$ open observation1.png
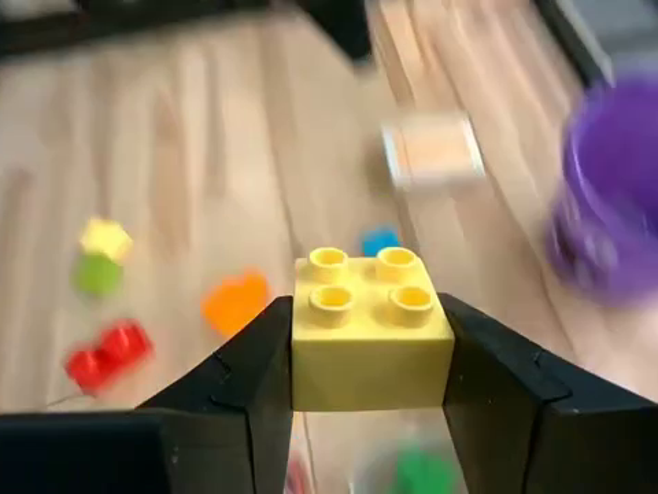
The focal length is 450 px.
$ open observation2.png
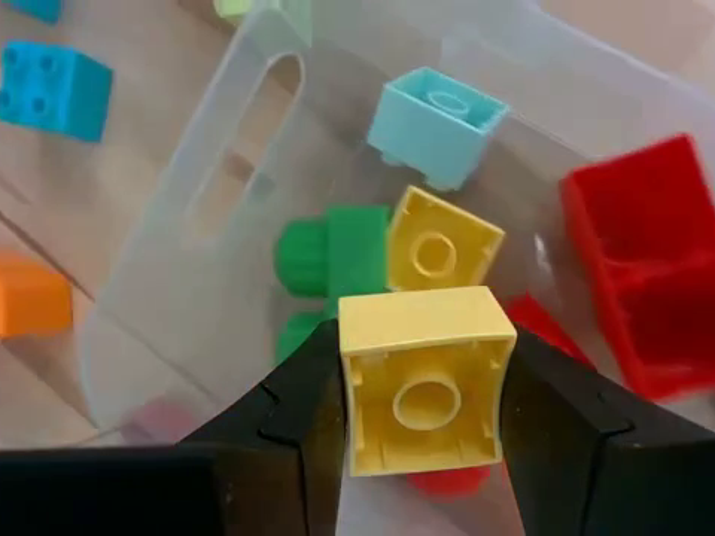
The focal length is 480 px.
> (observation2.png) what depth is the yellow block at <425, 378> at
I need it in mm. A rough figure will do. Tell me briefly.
88 millimetres.
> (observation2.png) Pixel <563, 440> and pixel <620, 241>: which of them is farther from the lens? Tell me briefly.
Pixel <620, 241> lies farther out.
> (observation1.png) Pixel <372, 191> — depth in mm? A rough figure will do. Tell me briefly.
Around 454 millimetres.
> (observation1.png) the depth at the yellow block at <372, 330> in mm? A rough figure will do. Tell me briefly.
89 millimetres.
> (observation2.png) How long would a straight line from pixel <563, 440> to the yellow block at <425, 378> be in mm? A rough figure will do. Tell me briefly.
Looks like 27 millimetres.
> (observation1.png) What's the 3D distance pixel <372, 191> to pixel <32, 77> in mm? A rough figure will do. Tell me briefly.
Estimated: 470 millimetres.
